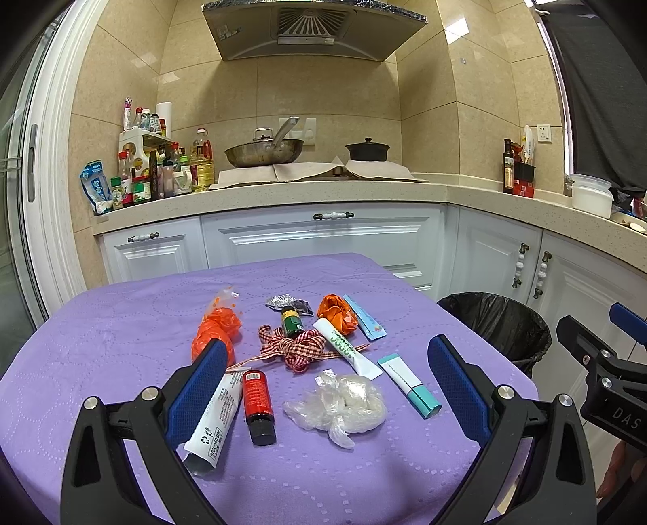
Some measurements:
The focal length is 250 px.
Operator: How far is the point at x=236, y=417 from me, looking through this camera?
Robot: 17.9 centimetres
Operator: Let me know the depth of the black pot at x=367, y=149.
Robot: 90.8 centimetres
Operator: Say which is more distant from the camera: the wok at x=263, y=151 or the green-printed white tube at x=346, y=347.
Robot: The wok
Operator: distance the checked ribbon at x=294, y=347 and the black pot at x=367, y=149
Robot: 90.2 centimetres
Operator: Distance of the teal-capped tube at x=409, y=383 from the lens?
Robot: 20.5 centimetres
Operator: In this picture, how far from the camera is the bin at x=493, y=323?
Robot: 49.2 centimetres
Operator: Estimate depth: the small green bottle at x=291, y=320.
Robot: 29.0 centimetres
